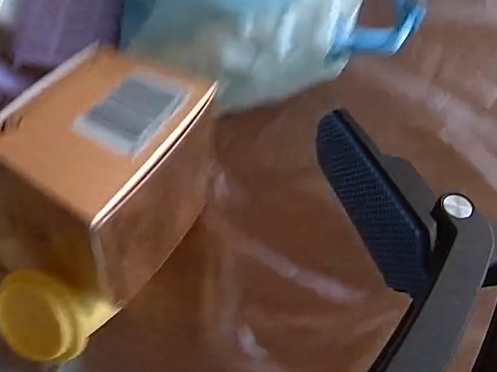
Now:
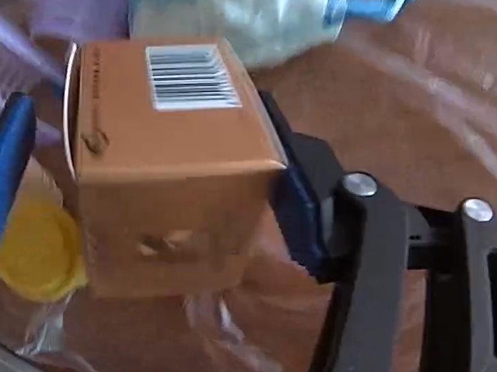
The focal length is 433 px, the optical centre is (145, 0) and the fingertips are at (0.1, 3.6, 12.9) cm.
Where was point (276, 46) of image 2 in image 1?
[277, 86]
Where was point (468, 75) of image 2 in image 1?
[472, 93]
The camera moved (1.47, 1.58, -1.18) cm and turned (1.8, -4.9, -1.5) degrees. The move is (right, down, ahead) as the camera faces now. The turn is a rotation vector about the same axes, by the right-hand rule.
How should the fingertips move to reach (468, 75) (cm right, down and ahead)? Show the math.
Match in image 1: (472, 93)
Lens distortion: too large to triangulate
Depth by eye ≈ 13.5 cm
Right of the camera ≈ 12.9 cm
Down from the camera ≈ 3.0 cm
From the fingertips = (right, down, depth) - fingertips = (12.9, 3.0, 13.5) - (0.1, 3.6, 12.9) = (12.8, -0.6, 0.6) cm
Would closing now pinch that exact spot? no
